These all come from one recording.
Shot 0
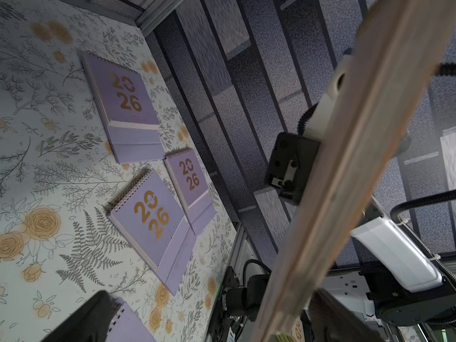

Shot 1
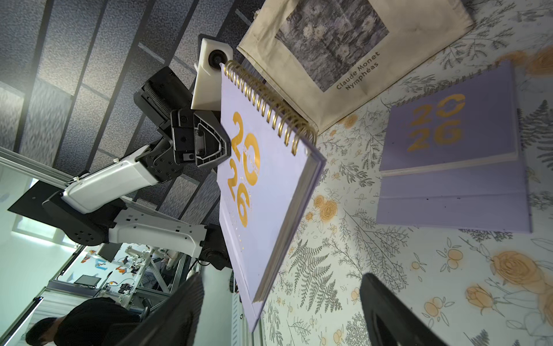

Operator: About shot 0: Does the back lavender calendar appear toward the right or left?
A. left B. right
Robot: A. left
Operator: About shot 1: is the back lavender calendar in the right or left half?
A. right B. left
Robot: A. right
